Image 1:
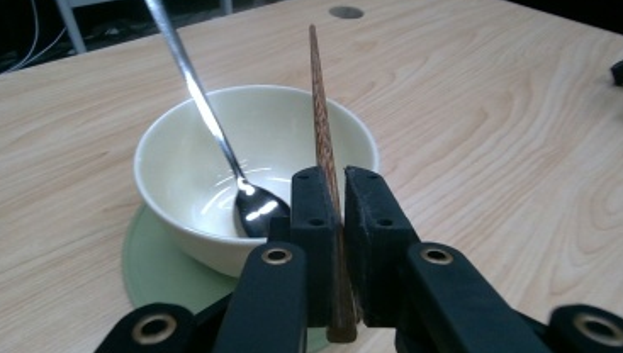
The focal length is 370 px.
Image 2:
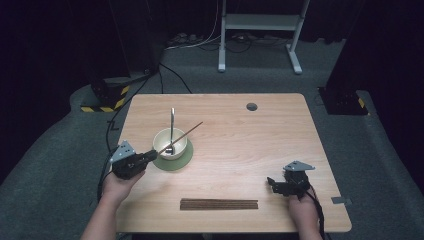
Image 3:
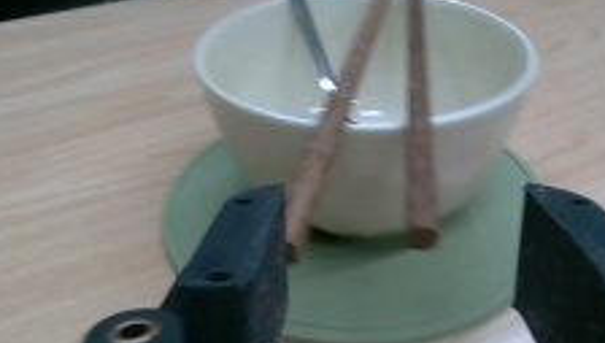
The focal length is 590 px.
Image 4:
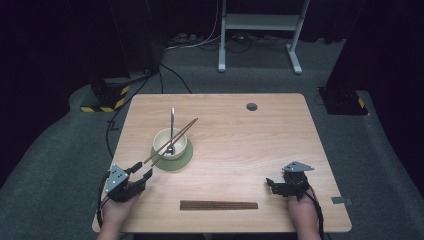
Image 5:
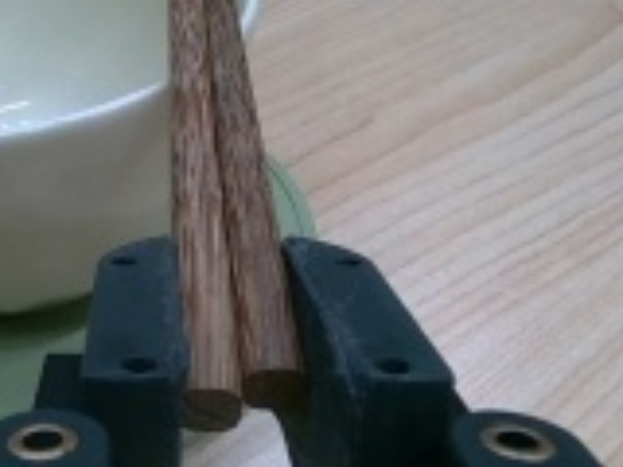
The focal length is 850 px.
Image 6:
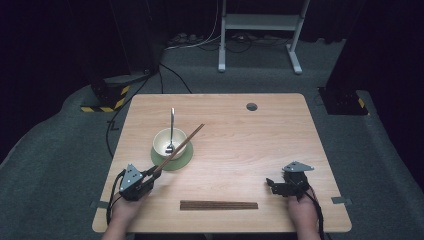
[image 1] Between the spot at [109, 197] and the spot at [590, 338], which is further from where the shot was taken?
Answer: The spot at [109, 197]
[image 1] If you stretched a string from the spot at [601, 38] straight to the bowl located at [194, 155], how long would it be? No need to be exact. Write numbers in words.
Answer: Twenty-three inches
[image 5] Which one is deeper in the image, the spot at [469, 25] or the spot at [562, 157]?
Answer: The spot at [469, 25]
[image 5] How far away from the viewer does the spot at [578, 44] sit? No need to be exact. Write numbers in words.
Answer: Thirteen inches
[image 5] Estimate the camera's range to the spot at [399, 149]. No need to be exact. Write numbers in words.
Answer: Eleven inches
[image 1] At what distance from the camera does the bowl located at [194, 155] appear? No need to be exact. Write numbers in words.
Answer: Nine inches
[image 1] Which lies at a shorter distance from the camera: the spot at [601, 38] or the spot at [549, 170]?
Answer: The spot at [549, 170]
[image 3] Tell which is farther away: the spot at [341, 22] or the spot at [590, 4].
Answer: The spot at [590, 4]
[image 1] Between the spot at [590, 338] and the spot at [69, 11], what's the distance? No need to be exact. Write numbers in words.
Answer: Seventy-one inches
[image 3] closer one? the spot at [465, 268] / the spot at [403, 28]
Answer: The spot at [465, 268]
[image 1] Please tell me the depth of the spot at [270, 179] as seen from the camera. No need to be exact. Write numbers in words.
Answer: Ten inches
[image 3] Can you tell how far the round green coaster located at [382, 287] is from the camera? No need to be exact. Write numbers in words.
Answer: Eight inches
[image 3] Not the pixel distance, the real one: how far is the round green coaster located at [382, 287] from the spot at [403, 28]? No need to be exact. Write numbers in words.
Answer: Five inches
